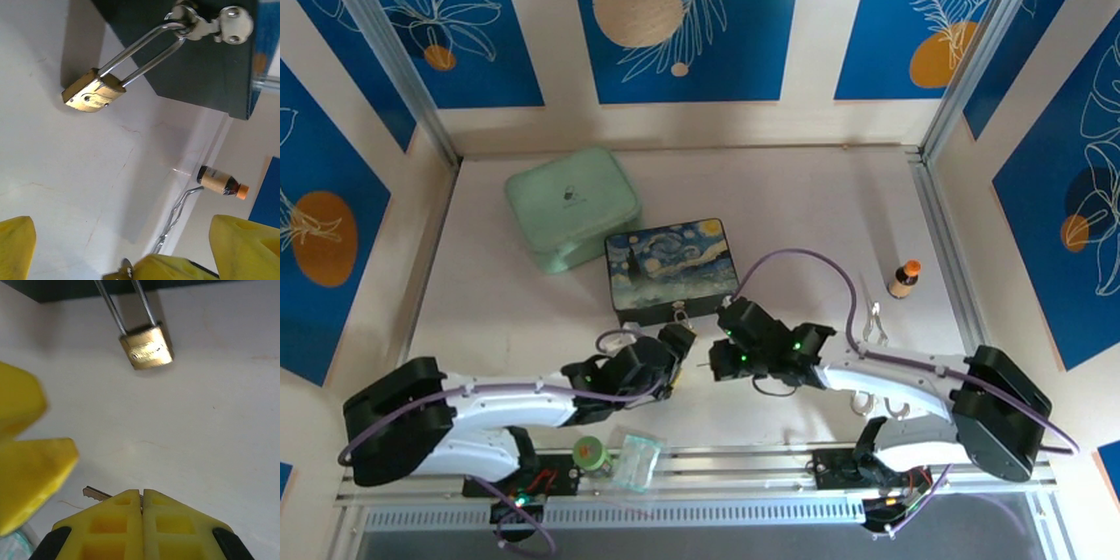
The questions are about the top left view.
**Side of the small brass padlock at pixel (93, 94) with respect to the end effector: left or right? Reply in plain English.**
I'm going with left.

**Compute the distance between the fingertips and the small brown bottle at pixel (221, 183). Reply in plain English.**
17.5 inches in a straight line.

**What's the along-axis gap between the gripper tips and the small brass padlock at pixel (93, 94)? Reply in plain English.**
Looks like 2.2 inches.

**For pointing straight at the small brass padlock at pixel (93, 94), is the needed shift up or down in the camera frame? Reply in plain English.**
Should be up.

